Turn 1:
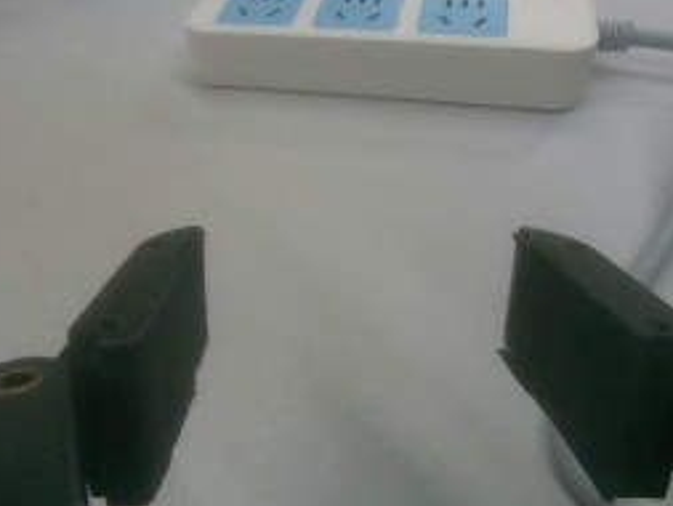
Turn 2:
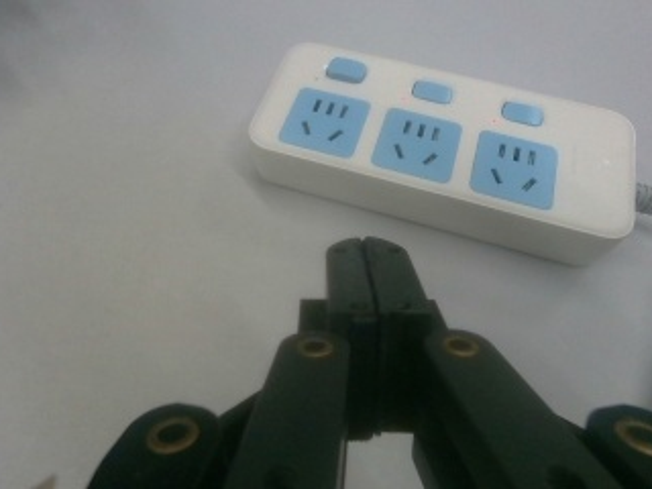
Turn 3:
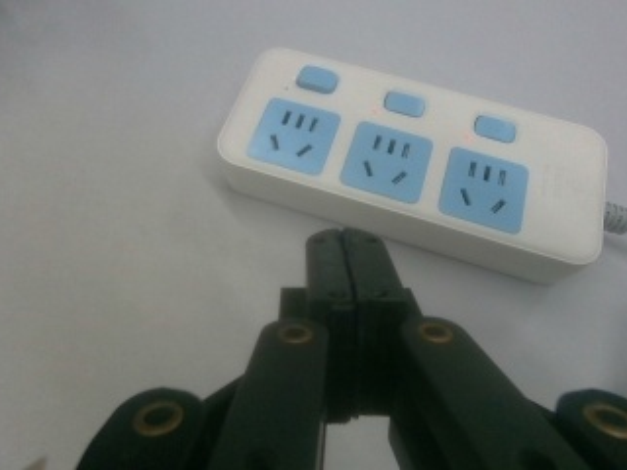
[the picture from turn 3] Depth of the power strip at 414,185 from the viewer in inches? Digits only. 7.1
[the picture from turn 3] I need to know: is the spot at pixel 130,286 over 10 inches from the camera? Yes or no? No.
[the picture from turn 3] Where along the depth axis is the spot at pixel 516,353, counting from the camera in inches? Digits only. 7.3
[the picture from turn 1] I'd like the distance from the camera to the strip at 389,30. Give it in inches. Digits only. 8.9
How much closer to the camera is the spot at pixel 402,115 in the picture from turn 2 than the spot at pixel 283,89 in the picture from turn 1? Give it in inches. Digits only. 1.9
